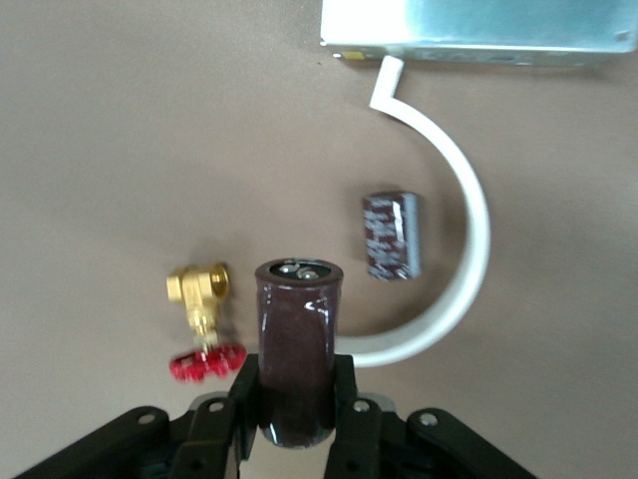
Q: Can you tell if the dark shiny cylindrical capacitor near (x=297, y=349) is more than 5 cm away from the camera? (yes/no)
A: yes
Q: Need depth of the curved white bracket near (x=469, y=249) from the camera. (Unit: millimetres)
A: 226 mm
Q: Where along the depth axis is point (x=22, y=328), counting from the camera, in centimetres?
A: 32.9 cm
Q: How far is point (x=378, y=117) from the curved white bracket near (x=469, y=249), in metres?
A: 0.093 m
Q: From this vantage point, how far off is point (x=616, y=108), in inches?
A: 7.6 in
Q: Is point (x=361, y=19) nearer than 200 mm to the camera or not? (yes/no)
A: yes
